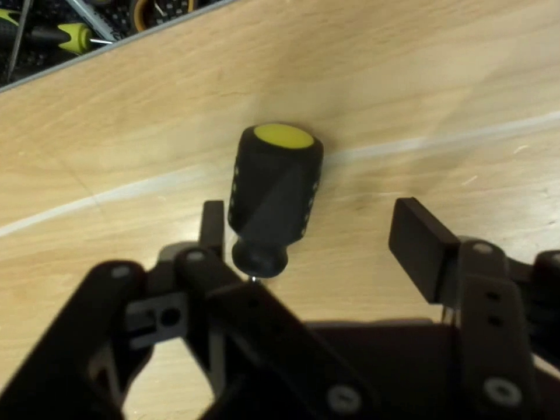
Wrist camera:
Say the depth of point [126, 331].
In this image, the depth of point [126, 331] is roughly 0.101 meters.
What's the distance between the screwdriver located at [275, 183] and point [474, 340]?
The real-world distance between the screwdriver located at [275, 183] and point [474, 340] is approximately 0.085 meters.
